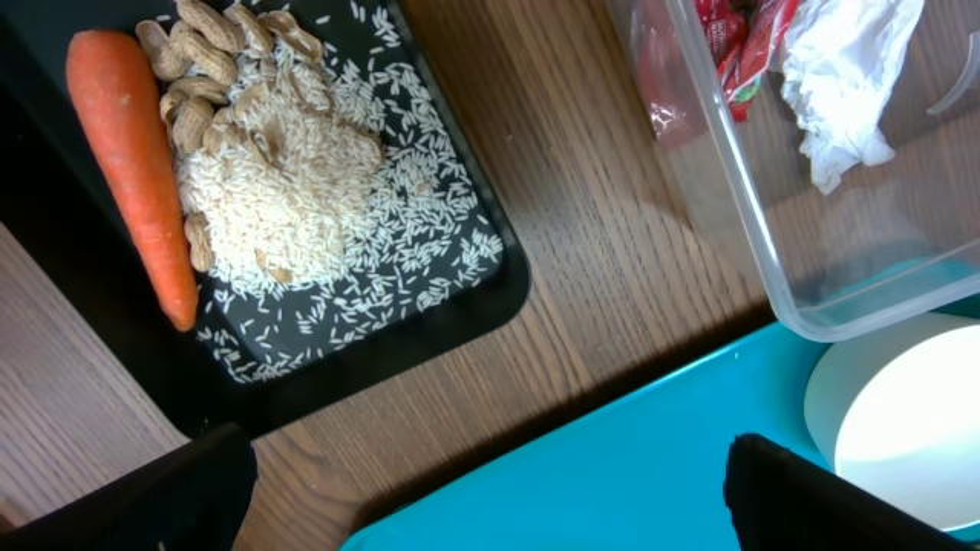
With respect to the gripper tips, the lateral displacement of the white napkin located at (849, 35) is 0.147 metres to the right.
With respect to the gripper tips, the lateral displacement of the carrot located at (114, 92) is 0.152 metres to the left.
With respect to the gripper tips, the lateral displacement of the black tray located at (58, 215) is 0.197 metres to the left.
For the fingertips to be even with the white napkin, the arm must advance 0.156 metres.
The gripper, to aim squarely at the carrot, must move in the image up.
